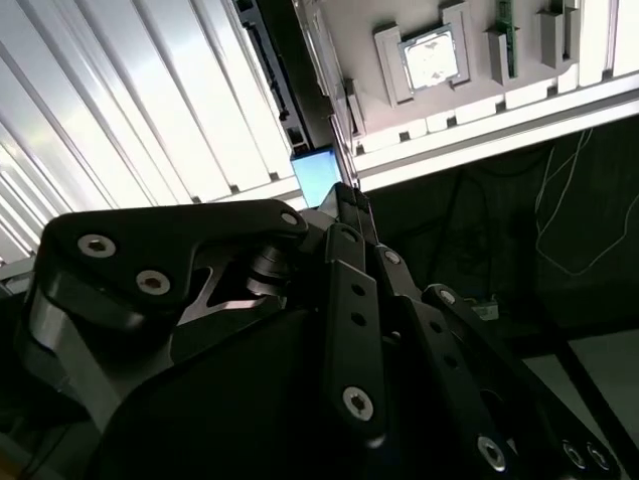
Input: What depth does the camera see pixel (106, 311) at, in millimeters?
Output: 68 millimeters
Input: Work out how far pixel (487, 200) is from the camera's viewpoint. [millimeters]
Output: 1290 millimeters
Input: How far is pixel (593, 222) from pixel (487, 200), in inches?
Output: 15.2 inches
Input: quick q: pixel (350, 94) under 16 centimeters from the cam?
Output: no
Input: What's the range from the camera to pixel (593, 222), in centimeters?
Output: 133.3 centimeters
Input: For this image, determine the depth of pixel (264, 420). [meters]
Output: 0.064 meters
